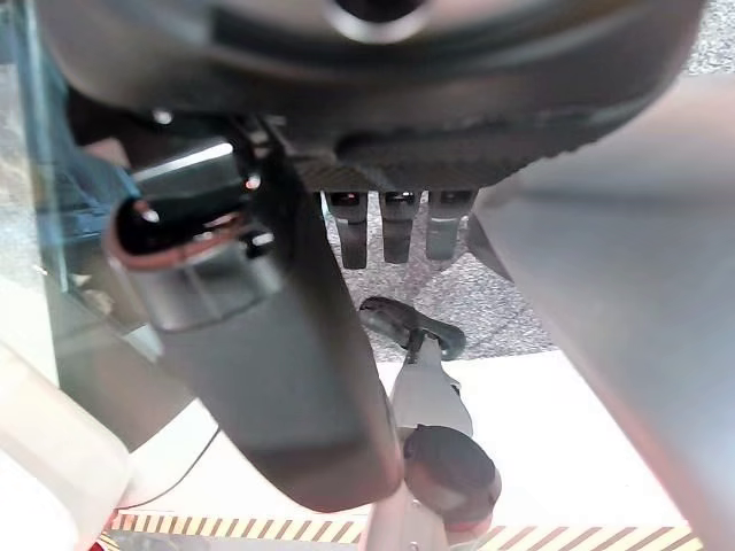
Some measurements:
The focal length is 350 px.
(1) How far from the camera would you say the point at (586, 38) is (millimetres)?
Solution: approx. 44 mm
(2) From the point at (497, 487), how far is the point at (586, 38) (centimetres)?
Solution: approx. 34.2 cm
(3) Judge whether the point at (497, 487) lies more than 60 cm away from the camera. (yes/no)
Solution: no
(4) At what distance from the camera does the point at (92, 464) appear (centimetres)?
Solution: approx. 32.3 cm
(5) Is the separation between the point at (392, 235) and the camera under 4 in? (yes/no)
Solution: no
